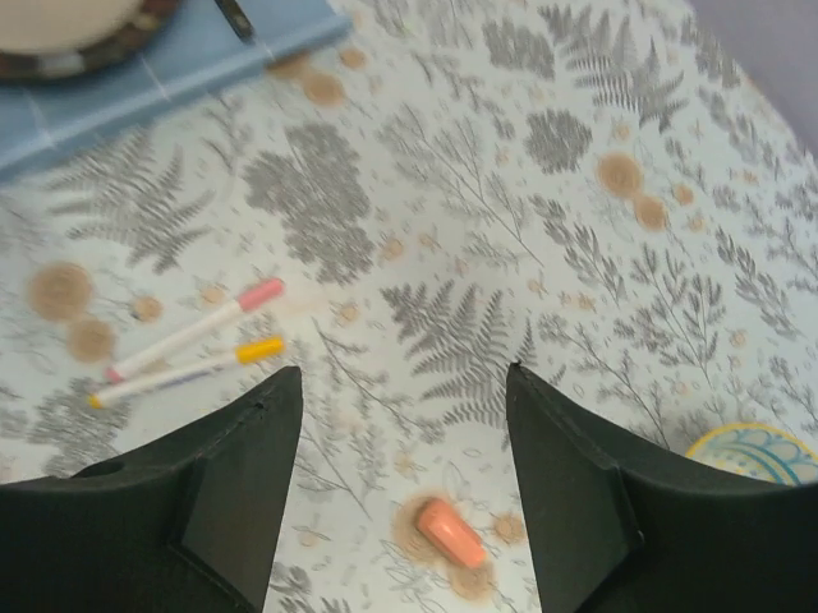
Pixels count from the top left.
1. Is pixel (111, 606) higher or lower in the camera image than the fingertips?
lower
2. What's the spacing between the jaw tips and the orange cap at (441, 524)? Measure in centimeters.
20.1 cm
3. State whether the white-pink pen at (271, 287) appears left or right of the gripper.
left
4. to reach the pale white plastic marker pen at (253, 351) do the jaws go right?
no
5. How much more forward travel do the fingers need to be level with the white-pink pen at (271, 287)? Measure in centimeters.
15.2 cm
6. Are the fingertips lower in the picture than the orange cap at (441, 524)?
no
